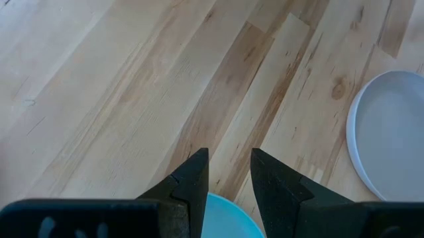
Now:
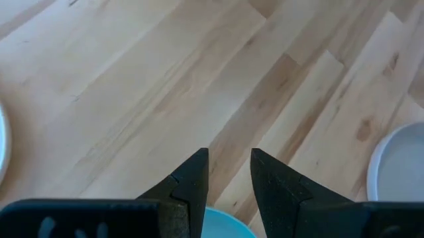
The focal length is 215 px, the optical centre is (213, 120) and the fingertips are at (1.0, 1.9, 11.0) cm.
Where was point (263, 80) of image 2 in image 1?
[229, 53]
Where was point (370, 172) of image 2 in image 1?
[348, 130]
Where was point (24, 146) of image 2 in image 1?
out of view
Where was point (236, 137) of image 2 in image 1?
[210, 114]
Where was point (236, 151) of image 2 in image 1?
[212, 128]
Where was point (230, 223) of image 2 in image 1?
[216, 202]
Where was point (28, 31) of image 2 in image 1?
out of view
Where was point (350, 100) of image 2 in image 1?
[320, 61]
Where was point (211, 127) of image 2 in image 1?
[181, 108]
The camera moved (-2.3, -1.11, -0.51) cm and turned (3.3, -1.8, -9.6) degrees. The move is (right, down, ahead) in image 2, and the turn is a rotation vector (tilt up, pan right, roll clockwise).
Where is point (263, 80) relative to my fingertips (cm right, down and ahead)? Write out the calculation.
In image 1: (229, 53)
Lens distortion: small
Without the rotation = (229, 53) rotated by (-3.3, 1.8, 9.6) degrees = (245, 70)
Disparity in x = 245 - 263 = -18 px
Pixels from centre = 245 - 213 = 32 px
Depth = (focal length * move right - pixels from centre * move ahead) / disparity = (215 * (-2.3) - 32 * (-0.51)) / (-18) = (-494.5 - (-16.32)) / (-18) = -478.18 / (-18) = 26.6 cm
Right of the camera = (x - centre x) * depth / focal length = (263 - 213) * 26.6 / 215 = 6.2 cm
Down from the camera = (y - centre y) * depth / focal length = (80 - 120) * 26.6 / 215 = -4.9 cm
From the fingertips = (right, down, depth) - fingertips = (6.2, -4.9, 26.6) - (1.0, 1.9, 11.0) = (5.2, -6.8, 15.6) cm
Between the fingers? no
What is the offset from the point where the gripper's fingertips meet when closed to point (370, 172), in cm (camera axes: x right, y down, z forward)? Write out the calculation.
In image 1: (348, 130)
Lens distortion: small
Without the rotation = (348, 130) rotated by (-3.3, 1.8, 9.6) degrees = (354, 166)
Disparity in x = 354 - 370 = -16 px
Pixels from centre = 354 - 213 = 141 px
Depth = (focal length * move right - pixels from centre * move ahead) / disparity = (215 * (-2.3) - 141 * (-0.51)) / (-16) = (-494.5 - (-71.91)) / (-16) = -422.59 / (-16) = 26.4 cm
Right of the camera ≈ 19.5 cm
Down from the camera ≈ 6.5 cm
From the fingertips = (right, down, depth) - fingertips = (19.5, 6.5, 26.4) - (1.0, 1.9, 11.0) = (18.5, 4.6, 15.4) cm
Between the fingers? no
